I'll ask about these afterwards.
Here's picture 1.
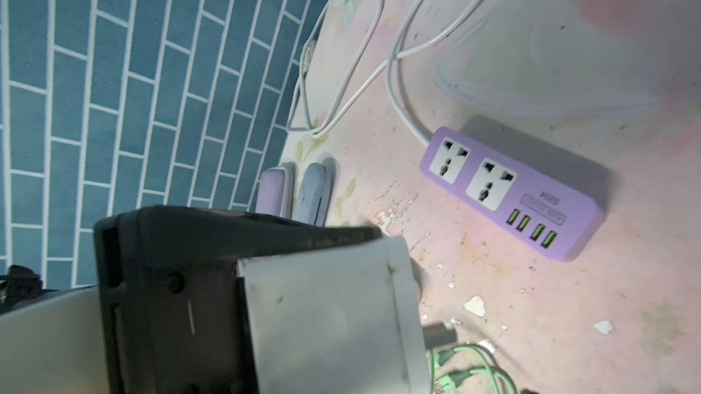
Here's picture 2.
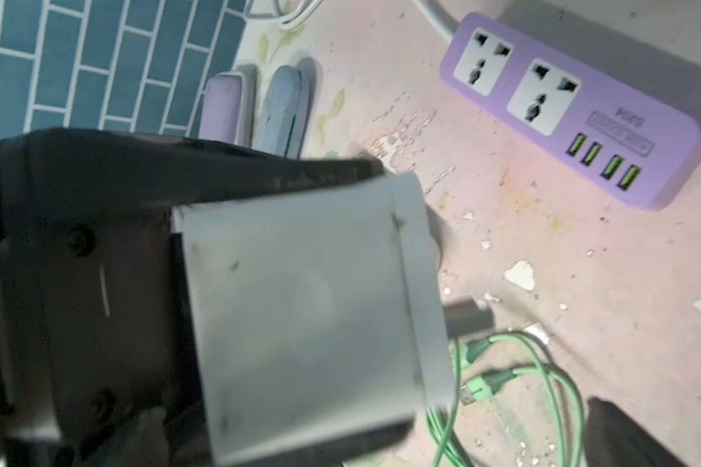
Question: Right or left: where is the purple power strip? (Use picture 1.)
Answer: right

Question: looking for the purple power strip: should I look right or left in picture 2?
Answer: right

